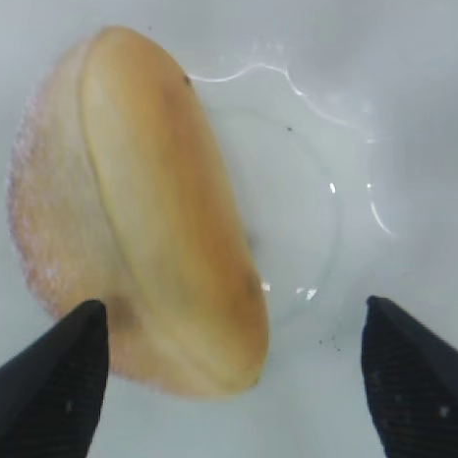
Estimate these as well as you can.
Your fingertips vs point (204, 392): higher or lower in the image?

Higher.

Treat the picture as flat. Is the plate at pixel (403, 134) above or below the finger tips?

Above.

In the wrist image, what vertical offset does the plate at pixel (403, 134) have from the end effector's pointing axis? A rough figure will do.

Up 0.03 metres.

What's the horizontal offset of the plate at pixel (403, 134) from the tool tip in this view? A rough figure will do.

Right 0.06 metres.

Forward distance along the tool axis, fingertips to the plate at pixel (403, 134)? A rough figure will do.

Around 0.08 metres.

